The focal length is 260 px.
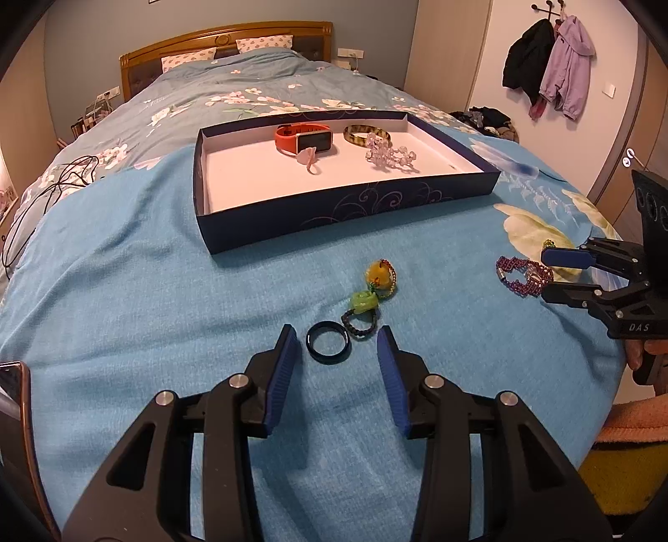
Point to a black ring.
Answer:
(329,343)

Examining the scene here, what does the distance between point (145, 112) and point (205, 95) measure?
0.30 meters

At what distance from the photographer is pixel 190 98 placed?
0.60 meters

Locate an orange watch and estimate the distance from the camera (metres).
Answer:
(305, 137), 0.237 metres

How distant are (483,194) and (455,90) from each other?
2107 millimetres

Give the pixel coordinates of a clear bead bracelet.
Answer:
(388, 154)

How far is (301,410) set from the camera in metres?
0.10

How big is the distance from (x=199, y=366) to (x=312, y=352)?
0.06 m

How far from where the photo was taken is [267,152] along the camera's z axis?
0.837ft

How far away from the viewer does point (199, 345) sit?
0.382 feet

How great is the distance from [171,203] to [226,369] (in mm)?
159

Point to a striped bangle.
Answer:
[367,134]

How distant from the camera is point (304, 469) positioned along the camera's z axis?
3.33 inches

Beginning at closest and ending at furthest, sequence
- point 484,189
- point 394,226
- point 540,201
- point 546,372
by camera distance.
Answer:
1. point 546,372
2. point 394,226
3. point 484,189
4. point 540,201

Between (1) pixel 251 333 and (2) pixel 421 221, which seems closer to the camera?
(1) pixel 251 333

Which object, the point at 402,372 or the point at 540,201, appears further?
the point at 540,201

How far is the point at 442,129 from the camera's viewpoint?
37.7 cm

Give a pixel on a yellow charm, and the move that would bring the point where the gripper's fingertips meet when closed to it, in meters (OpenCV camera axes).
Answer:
(380, 276), offset (0.025, -0.030, 0.018)

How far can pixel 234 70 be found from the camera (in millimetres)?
1187

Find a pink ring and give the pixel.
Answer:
[308, 158]

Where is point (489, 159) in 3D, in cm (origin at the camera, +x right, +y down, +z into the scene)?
(24.2, -17.3, 33.0)

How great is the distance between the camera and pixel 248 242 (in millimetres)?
165

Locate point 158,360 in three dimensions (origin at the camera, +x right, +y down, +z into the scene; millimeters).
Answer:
(-94, 49, 106)
